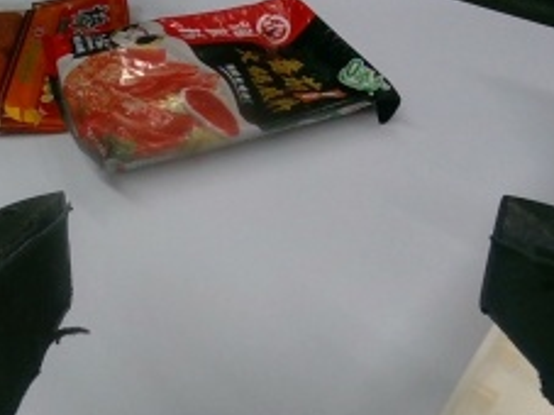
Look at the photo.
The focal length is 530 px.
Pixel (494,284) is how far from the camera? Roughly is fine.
Roughly 9 centimeters.
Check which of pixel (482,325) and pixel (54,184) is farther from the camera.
Pixel (54,184).
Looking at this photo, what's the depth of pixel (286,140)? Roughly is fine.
Roughly 34 centimeters.
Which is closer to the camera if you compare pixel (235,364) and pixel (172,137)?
Pixel (235,364).
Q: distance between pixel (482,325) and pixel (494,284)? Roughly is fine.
Roughly 17 centimeters.
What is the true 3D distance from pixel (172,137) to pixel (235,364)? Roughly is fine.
Roughly 13 centimeters.
